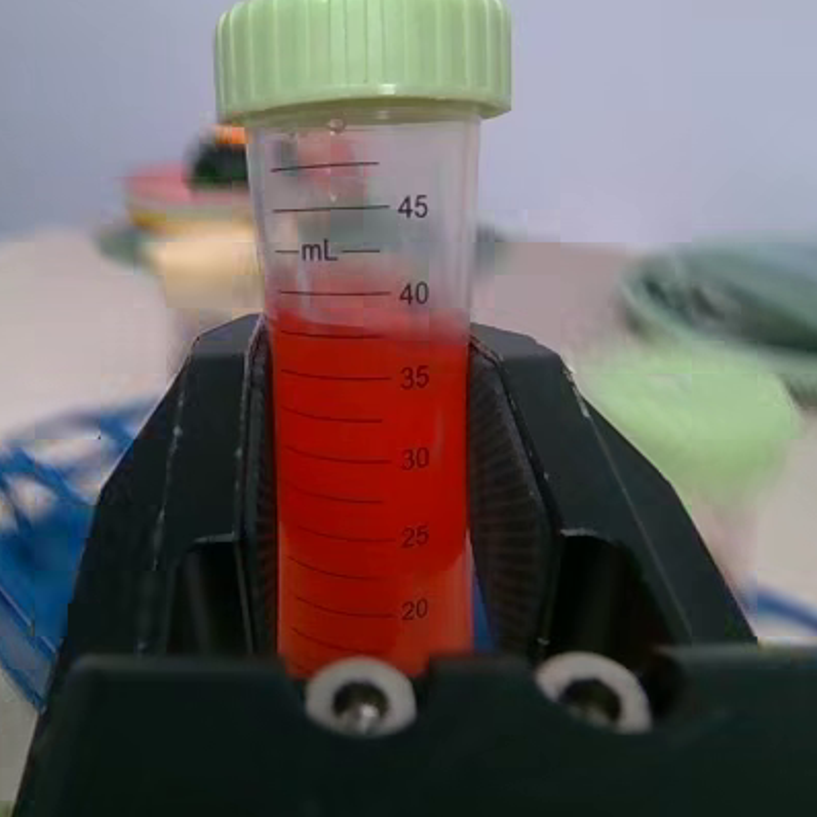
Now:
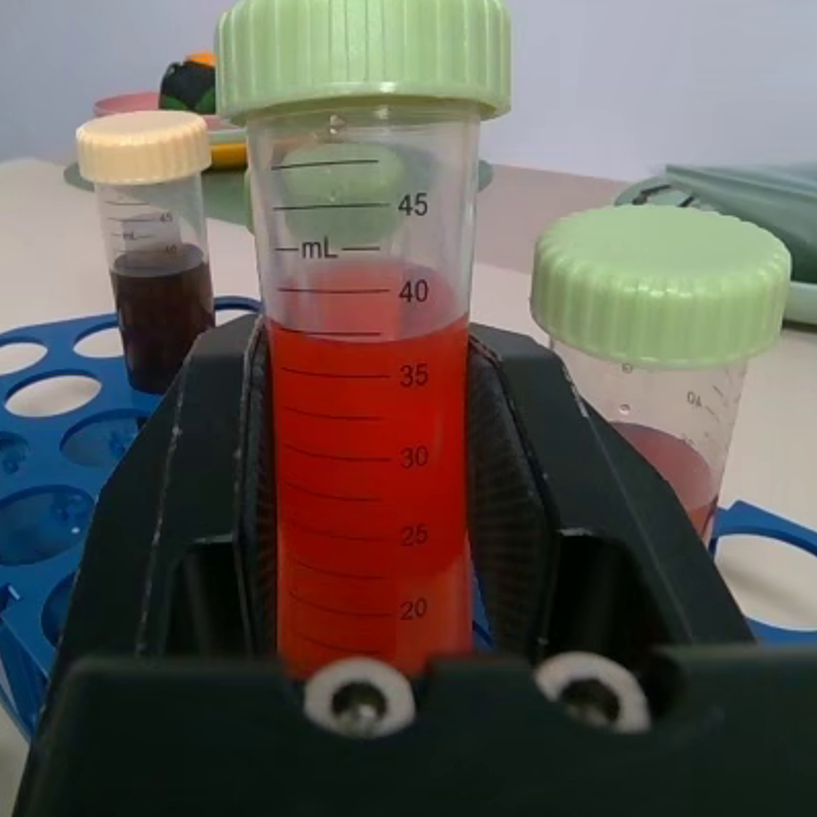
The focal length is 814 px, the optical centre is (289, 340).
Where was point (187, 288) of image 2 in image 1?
hidden
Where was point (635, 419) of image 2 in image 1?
hidden
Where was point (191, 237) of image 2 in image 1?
hidden
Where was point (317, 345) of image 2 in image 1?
moved
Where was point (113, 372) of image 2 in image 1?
hidden
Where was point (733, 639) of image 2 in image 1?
on the gripper
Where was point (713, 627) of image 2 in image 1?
on the gripper
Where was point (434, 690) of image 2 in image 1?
on the gripper
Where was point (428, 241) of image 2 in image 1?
moved
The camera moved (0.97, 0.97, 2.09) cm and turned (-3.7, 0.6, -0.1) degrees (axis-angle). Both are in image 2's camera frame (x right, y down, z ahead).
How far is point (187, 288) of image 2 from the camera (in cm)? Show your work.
Same point in image 1: hidden, so can't triangulate
Estimated depth ≈ 21.7 cm
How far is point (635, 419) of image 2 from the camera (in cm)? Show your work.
Same point in image 1: hidden, so can't triangulate
Estimated depth ≈ 10.2 cm
